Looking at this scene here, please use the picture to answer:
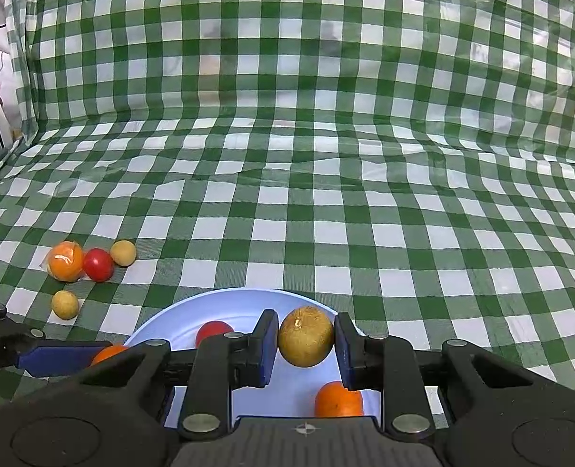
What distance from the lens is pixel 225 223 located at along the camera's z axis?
366 millimetres

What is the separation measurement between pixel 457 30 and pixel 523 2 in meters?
0.152

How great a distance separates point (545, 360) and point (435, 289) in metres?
0.130

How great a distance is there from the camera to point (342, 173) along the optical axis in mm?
434

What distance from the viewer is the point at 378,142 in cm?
48.4

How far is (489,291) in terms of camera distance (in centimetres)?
30.7

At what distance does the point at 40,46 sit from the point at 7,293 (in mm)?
449

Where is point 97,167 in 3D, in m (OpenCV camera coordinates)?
(-0.256, -0.088, 0.425)

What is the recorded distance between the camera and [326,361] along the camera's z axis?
9.86 inches

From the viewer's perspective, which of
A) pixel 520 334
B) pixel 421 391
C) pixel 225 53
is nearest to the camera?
pixel 421 391

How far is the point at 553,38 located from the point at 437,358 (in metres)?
0.657

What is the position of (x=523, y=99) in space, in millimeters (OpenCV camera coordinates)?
(401, -234, 482)

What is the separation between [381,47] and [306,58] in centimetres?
11.6

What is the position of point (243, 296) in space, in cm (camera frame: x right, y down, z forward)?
(-3.5, 4.9, 27.5)

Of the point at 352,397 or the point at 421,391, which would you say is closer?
the point at 421,391

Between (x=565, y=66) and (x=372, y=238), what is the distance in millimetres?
517

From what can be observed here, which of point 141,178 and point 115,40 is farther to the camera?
point 115,40

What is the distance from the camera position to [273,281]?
1.030 ft

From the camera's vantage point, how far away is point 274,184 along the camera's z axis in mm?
417

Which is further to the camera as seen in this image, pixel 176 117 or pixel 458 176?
pixel 176 117

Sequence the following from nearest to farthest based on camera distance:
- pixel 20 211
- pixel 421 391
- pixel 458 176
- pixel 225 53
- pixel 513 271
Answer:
pixel 421 391 < pixel 513 271 < pixel 20 211 < pixel 458 176 < pixel 225 53

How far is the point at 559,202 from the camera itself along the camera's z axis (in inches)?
16.84

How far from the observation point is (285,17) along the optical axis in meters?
0.463
